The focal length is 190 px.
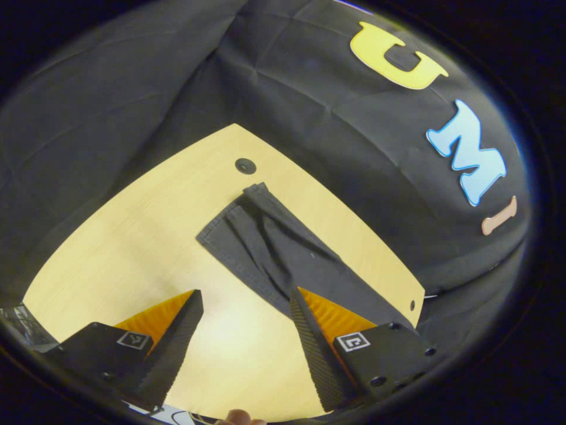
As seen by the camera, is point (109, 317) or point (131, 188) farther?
point (131, 188)

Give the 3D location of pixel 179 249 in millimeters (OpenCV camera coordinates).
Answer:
(-191, 81, 308)

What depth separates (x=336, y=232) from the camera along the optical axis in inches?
21.20

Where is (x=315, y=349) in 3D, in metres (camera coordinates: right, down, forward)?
(0.022, 0.081, 0.074)

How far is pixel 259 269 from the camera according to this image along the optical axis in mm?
357

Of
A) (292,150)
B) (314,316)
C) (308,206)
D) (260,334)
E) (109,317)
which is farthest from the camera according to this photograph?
(292,150)

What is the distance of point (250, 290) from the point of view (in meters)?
0.34

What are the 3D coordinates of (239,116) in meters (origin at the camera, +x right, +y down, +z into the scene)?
(-0.186, -0.525, 0.781)

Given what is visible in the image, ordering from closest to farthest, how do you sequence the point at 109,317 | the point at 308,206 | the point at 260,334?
1. the point at 109,317
2. the point at 260,334
3. the point at 308,206

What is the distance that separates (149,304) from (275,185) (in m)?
0.44

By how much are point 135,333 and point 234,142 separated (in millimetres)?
584

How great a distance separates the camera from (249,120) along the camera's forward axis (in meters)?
0.77

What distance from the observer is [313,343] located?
0.256ft

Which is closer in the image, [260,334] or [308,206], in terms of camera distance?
[260,334]

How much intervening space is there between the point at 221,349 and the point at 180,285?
0.16 m

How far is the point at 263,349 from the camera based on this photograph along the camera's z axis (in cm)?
27.9

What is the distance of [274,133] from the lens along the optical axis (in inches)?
30.02

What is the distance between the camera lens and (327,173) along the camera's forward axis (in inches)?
30.12

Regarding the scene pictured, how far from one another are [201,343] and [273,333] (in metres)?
0.14

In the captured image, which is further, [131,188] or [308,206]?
[308,206]

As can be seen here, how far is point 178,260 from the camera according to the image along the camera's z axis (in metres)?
0.30

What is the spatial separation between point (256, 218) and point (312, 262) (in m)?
0.17

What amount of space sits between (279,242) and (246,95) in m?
0.75
